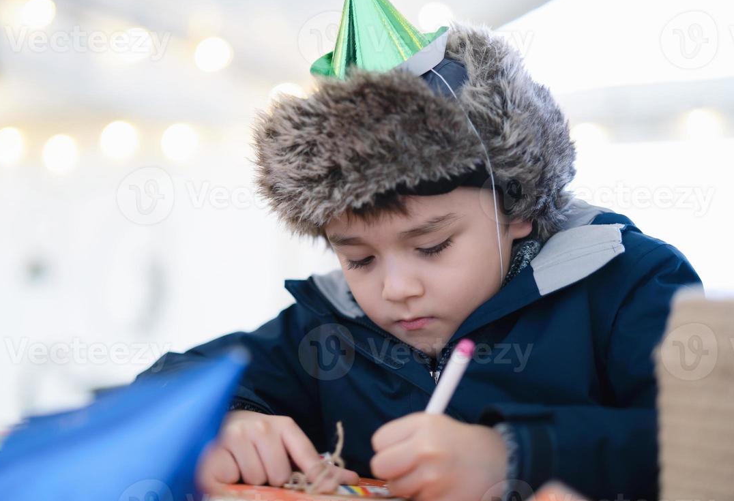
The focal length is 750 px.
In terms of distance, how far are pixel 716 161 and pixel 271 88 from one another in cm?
148

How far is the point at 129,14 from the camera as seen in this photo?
2.49 metres

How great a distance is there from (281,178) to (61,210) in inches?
84.2

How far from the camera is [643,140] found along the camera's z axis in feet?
7.16

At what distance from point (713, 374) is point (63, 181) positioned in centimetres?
275

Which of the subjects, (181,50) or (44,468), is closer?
(44,468)

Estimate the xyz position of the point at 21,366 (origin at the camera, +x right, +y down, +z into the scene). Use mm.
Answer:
(-1258, 421, 2761)

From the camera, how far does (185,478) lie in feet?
1.33

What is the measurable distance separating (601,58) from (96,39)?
5.53 feet

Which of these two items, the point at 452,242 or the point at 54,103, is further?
the point at 54,103

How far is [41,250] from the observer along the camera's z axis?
2.79 metres

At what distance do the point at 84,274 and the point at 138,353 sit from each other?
0.36 m

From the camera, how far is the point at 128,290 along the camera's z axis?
2779mm

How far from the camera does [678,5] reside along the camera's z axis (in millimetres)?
1966

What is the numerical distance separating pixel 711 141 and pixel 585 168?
34 centimetres

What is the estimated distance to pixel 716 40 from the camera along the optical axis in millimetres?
1958

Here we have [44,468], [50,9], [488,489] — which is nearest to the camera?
[44,468]

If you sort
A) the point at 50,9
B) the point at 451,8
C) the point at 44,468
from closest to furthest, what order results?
the point at 44,468 < the point at 451,8 < the point at 50,9

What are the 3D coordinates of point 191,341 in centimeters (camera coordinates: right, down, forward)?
(-65, 34, 279)

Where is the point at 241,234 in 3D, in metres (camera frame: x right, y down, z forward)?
(-0.47, -0.06, 2.83)

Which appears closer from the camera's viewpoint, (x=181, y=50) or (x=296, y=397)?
(x=296, y=397)

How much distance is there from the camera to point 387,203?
0.86 m

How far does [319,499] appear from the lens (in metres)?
0.60
